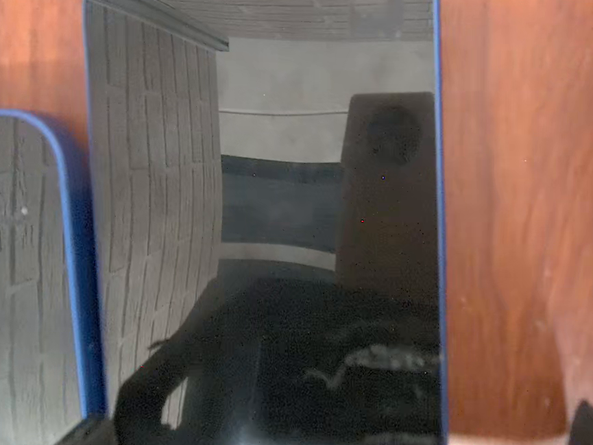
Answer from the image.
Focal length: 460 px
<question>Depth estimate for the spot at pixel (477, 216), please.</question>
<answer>Looks like 98mm.</answer>
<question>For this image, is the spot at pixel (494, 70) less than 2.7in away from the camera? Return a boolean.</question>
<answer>false</answer>
